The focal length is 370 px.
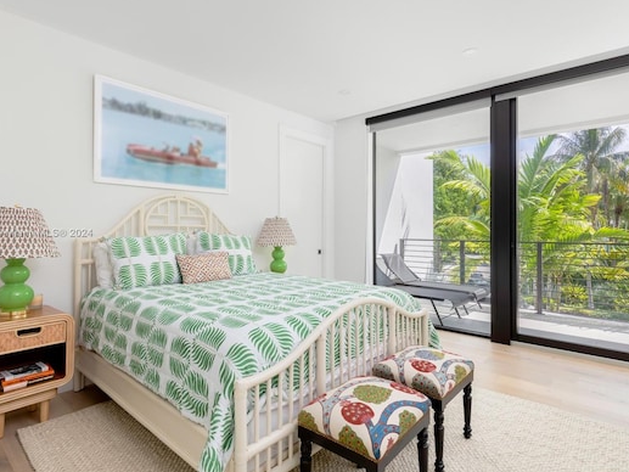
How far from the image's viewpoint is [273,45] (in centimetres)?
285

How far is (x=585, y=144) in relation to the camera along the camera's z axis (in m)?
3.21

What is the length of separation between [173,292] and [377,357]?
135 centimetres

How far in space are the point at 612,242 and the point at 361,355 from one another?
268 cm

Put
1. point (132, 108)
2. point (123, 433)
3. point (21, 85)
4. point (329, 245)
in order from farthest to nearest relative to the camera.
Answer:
point (329, 245) > point (132, 108) > point (21, 85) > point (123, 433)

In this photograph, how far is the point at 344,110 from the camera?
4386 millimetres

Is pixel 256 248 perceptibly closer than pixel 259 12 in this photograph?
No

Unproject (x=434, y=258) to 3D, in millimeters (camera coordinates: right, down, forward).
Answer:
(1477, 274, 4416)

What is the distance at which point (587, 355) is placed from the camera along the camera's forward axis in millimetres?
3146

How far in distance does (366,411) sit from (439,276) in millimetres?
3283

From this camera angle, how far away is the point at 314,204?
4.79m

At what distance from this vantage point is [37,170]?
257 centimetres

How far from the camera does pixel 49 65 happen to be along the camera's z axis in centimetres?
263

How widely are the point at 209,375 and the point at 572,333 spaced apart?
3.39m

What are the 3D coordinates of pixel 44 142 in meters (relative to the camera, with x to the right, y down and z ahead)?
(-1.88, -0.65, 2.60)

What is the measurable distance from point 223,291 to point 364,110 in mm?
2956

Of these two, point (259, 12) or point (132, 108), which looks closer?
point (259, 12)

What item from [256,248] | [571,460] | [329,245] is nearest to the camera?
[571,460]

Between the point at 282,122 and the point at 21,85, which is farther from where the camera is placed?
the point at 282,122

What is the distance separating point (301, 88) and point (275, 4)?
1.37 m

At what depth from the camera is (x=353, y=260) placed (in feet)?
15.6

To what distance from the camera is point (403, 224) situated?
476 cm

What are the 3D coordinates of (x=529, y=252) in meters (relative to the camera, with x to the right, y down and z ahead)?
(2.11, 0.16, 3.50)
